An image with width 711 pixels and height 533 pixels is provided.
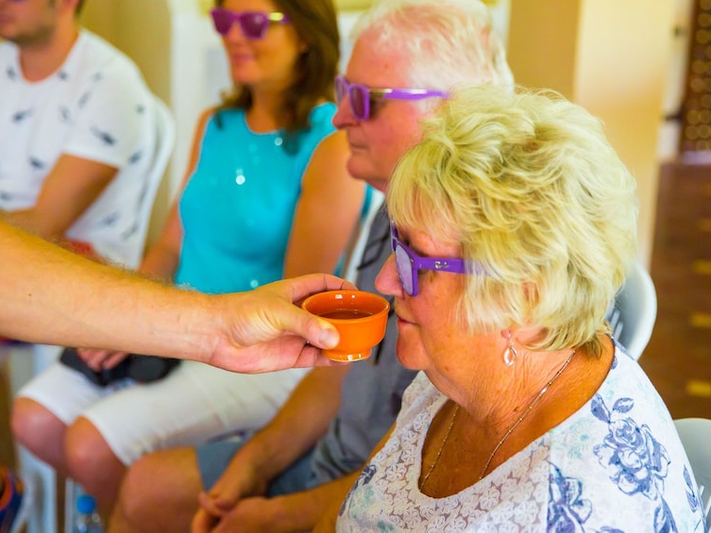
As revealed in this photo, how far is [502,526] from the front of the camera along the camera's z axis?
1194 mm

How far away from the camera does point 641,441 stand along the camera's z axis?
1.23m

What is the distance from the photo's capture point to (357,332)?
141 cm

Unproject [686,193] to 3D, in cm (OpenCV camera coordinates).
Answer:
(265, -58, 729)

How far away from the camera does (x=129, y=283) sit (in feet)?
5.03

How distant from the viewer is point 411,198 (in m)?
1.37

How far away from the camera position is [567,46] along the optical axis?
357 cm

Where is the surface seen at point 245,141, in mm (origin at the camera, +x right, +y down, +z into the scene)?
(-312, -358, 2643)

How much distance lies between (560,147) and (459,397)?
1.36 ft

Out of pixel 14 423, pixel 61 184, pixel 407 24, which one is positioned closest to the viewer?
pixel 407 24

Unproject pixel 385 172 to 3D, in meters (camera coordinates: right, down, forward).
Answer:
(0.07, -0.21, 2.03)

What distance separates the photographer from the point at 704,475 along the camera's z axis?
1.45 meters

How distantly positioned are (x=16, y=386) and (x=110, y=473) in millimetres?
919

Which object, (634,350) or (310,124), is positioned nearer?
(634,350)

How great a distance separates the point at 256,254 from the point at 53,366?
2.07ft

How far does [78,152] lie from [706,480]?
215 centimetres

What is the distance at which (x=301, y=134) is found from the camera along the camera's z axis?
100 inches

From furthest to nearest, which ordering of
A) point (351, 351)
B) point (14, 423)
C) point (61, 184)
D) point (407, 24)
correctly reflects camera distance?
point (61, 184), point (14, 423), point (407, 24), point (351, 351)

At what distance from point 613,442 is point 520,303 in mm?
229

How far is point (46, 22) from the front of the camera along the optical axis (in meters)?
3.06

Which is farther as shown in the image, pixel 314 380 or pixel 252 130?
pixel 252 130

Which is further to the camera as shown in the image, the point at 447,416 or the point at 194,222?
the point at 194,222

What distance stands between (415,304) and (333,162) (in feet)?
3.45
